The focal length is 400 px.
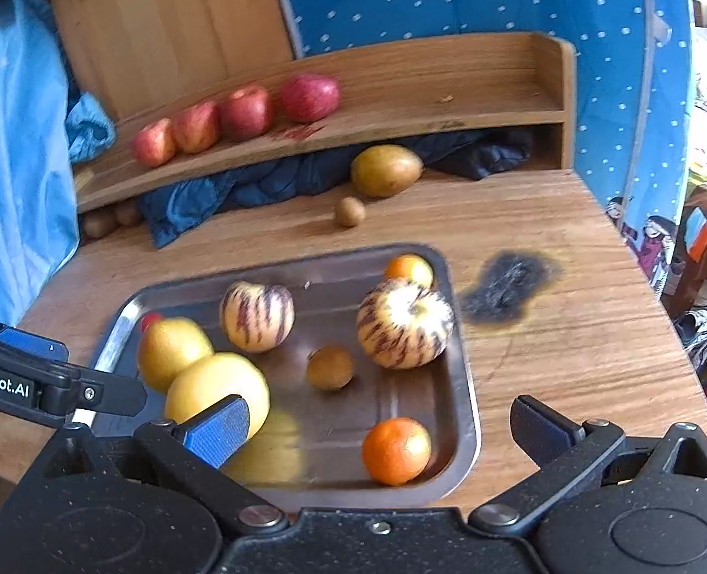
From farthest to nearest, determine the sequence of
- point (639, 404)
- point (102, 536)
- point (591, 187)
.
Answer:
point (591, 187) > point (639, 404) > point (102, 536)

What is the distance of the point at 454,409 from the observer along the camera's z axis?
0.668 feet

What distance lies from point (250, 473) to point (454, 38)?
1.546 feet

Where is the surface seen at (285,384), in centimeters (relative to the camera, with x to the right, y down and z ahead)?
(-4.5, 6.3, 25.9)

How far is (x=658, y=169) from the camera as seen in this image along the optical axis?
1.309ft

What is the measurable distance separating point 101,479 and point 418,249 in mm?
278

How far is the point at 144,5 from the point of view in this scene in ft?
1.308

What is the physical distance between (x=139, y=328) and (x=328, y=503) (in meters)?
0.257

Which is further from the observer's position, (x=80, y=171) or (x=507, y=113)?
(x=80, y=171)

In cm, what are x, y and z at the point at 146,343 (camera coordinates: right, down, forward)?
(-14.1, 3.7, 24.9)

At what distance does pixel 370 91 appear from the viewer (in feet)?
1.491

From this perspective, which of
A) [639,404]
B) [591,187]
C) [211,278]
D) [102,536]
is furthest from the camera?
[591,187]

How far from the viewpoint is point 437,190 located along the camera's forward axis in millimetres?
399

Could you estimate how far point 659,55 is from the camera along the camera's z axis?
0.302 meters

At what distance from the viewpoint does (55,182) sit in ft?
1.468

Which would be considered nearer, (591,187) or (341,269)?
(341,269)

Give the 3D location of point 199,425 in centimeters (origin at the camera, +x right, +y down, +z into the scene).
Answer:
(-4.1, 3.6, 9.8)

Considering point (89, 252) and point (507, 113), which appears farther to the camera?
point (89, 252)

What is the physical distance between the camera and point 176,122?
1.446 ft

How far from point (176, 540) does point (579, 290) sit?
28.4cm

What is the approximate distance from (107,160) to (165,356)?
0.478 metres

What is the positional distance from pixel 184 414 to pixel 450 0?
1.599ft

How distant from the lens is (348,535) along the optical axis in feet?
0.172
